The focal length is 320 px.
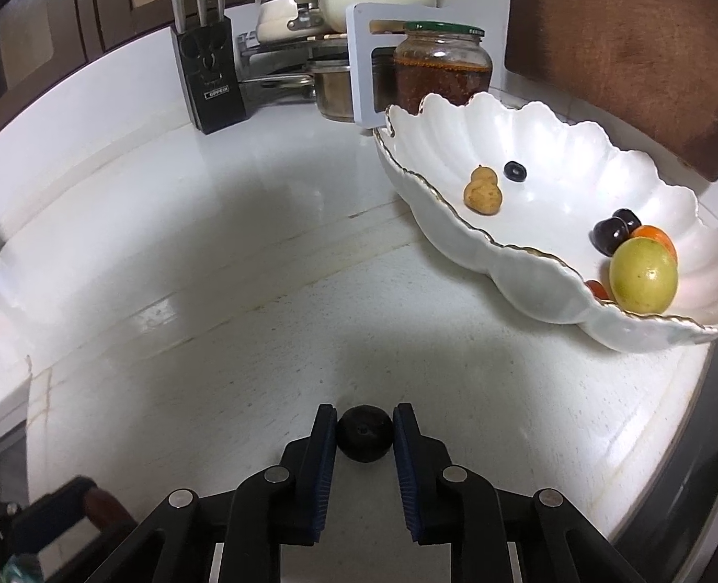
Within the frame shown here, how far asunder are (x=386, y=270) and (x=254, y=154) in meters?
0.261

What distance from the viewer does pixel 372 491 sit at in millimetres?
110

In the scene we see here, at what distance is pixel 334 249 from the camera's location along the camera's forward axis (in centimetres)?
21.1

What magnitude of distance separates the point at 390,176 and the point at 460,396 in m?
0.125

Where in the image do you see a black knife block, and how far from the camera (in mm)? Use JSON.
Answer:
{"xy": [209, 88], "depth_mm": 412}

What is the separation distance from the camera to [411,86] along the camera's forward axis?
0.270 metres

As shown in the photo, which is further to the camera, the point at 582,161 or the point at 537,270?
the point at 582,161

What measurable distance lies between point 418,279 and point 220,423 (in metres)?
0.133

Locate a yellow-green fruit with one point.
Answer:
(642, 274)

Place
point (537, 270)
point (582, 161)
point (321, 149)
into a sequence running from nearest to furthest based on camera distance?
point (537, 270) → point (582, 161) → point (321, 149)

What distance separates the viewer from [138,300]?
0.641 feet

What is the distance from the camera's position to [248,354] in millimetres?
159

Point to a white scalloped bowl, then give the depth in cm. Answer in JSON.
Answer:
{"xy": [532, 290], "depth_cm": 11.5}

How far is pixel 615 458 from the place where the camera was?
0.102 meters

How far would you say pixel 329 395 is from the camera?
0.464 ft

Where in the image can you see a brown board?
[631, 56]

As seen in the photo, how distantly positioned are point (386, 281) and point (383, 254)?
0.95 inches

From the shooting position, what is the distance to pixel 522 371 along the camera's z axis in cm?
14.2

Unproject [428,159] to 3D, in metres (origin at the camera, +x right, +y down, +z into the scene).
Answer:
(0.052, -0.103, 0.230)

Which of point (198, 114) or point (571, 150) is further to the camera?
point (198, 114)

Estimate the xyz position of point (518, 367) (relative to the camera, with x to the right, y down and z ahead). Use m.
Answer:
(0.079, 0.036, 0.143)

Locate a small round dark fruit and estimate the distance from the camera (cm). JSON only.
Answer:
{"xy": [364, 432], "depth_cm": 10.9}

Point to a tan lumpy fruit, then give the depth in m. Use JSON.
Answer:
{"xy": [483, 190], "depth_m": 0.204}
